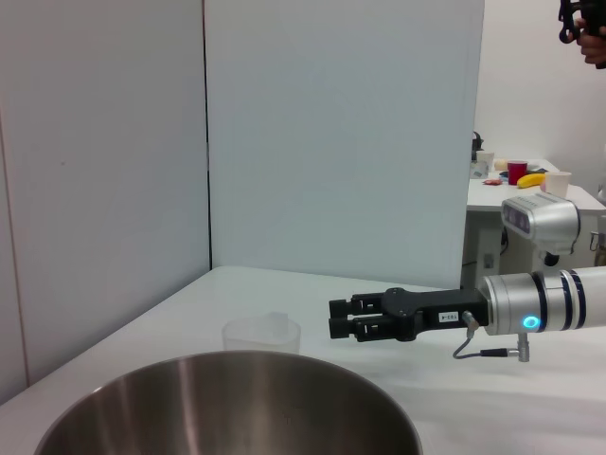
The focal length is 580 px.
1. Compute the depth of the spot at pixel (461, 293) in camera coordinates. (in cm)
approx. 53.7 cm
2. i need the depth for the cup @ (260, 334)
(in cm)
approx. 53.2 cm
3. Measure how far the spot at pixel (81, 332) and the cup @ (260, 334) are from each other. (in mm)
approx. 243 mm
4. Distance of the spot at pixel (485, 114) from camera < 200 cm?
nope
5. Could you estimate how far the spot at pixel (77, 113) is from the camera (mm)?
approx. 611 mm
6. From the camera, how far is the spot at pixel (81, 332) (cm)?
approx. 65.5 cm
